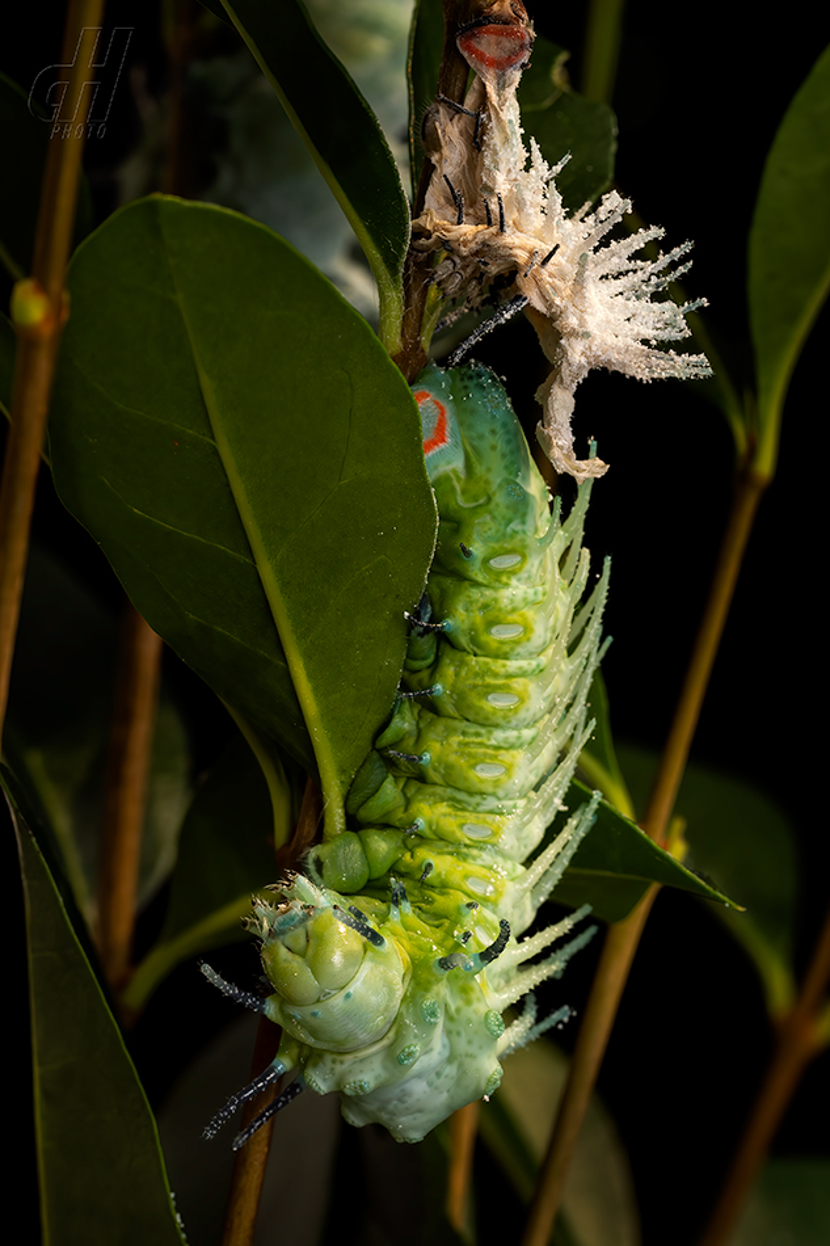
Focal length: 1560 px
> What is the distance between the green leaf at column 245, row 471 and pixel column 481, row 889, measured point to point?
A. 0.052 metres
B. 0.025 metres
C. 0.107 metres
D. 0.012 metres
A
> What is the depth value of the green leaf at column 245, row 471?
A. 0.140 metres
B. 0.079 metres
A
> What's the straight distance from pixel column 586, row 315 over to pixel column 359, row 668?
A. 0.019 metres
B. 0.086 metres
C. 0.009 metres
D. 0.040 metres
D
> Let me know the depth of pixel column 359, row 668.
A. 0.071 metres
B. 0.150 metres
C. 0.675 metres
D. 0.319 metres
B
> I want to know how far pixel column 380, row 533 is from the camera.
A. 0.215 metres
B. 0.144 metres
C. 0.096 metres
B
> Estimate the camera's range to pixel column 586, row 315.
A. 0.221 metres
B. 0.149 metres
B
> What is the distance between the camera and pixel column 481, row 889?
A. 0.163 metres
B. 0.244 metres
A
